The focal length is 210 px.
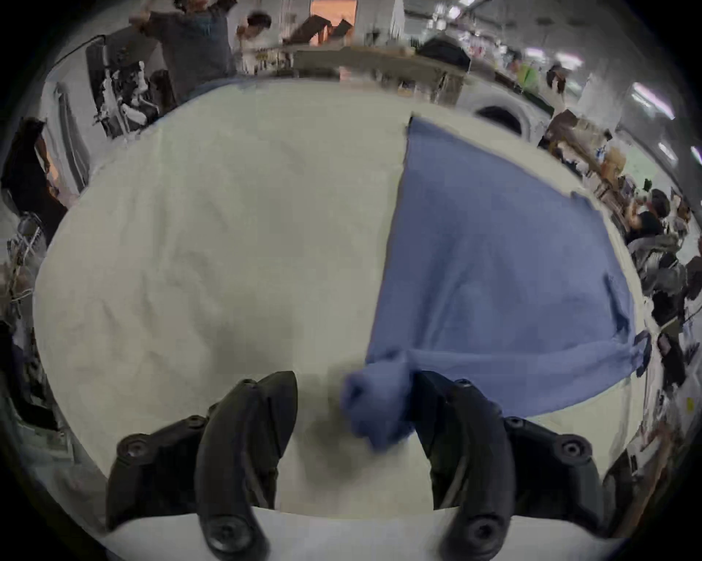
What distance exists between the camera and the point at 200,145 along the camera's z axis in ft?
0.63

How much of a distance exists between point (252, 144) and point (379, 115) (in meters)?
0.20

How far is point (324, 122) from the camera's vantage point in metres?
0.23

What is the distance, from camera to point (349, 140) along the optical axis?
205 mm

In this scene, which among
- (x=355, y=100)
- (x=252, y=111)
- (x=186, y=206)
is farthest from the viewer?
(x=355, y=100)

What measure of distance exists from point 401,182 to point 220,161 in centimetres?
19.7

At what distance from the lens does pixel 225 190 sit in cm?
15.7

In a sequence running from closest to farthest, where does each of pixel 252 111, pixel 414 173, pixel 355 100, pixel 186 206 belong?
pixel 186 206 → pixel 414 173 → pixel 252 111 → pixel 355 100

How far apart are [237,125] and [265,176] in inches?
6.57

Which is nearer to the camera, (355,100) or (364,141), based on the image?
(364,141)

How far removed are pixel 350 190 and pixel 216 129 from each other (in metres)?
0.25

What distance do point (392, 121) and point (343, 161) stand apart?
0.15 metres

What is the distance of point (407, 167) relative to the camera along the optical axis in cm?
19.6

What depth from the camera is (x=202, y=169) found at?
0.553ft

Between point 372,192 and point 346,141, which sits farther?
point 346,141

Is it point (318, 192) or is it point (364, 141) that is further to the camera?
point (364, 141)

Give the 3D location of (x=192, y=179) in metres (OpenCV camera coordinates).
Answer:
(-0.170, -0.109, 0.162)

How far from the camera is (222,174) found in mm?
166

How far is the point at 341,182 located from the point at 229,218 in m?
0.10

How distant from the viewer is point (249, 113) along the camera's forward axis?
239 mm

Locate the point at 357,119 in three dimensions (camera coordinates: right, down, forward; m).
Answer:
(0.009, -0.231, 0.240)

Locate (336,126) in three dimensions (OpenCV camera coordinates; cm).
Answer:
(-1.9, -20.3, 22.3)

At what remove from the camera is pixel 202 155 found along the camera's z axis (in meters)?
0.18
